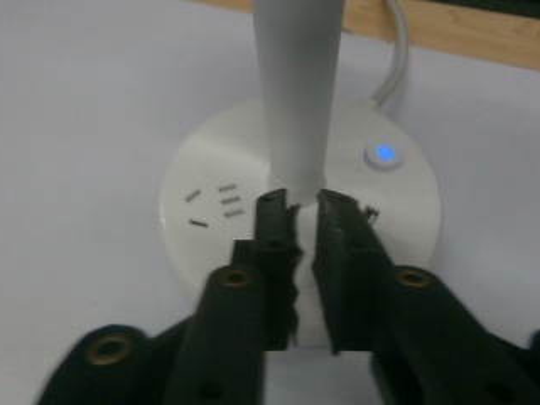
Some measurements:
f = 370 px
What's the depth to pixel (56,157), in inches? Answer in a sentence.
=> In camera coordinates, pixel (56,157) has a depth of 8.0 inches.
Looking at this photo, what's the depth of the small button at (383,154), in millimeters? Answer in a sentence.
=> In camera coordinates, the small button at (383,154) has a depth of 158 millimeters.
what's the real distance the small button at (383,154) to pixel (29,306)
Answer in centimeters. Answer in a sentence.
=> Going straight from the small button at (383,154) to pixel (29,306) covers 16.8 centimeters.
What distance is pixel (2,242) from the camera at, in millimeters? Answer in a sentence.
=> Pixel (2,242) is at a depth of 176 millimeters.
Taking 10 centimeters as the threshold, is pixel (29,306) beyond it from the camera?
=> yes
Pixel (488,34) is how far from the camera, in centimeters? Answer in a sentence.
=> Pixel (488,34) sits 28.2 centimeters from the camera.
